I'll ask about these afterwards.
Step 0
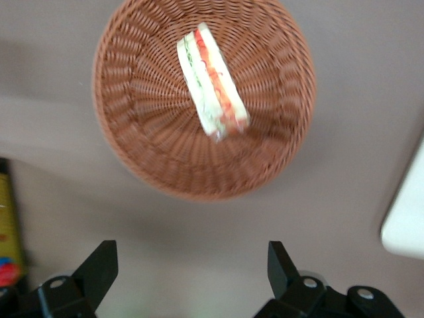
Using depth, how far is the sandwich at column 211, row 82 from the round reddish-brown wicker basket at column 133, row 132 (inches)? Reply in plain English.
The distance from the sandwich at column 211, row 82 to the round reddish-brown wicker basket at column 133, row 132 is 6.5 inches.
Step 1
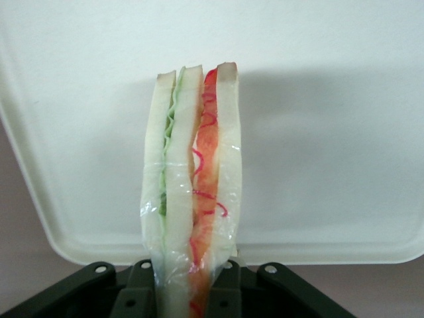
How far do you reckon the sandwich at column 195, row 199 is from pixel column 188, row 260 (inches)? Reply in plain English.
From the sandwich at column 195, row 199 to pixel column 188, row 260 it is 1.0 inches.
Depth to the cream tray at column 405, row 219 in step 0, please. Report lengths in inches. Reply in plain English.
The range from the camera to the cream tray at column 405, row 219 in step 0 is 16.5 inches.
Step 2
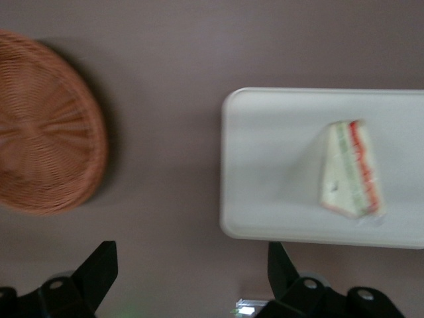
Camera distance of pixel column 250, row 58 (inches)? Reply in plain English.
From where the picture was taken, pixel column 250, row 58 is about 14.9 inches away.
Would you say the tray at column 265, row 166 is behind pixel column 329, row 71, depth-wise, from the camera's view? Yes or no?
Yes
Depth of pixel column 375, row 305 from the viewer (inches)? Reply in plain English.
The camera depth at pixel column 375, row 305 is 3.5 inches.
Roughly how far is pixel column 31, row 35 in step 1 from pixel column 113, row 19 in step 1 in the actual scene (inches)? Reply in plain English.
The real-world distance between pixel column 31, row 35 in step 1 and pixel column 113, row 19 in step 1 is approximately 2.5 inches.
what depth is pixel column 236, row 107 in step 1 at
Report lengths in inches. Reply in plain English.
The camera sees pixel column 236, row 107 in step 1 at a depth of 4.9 inches.
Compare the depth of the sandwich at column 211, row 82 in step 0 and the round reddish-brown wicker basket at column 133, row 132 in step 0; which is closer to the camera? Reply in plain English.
Looking at the sandwich at column 211, row 82 in step 0 and the round reddish-brown wicker basket at column 133, row 132 in step 0, the camera sits closer to the sandwich.
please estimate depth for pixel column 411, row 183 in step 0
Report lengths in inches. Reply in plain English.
The distance from the camera to pixel column 411, row 183 in step 0 comes out to 15.7 inches.
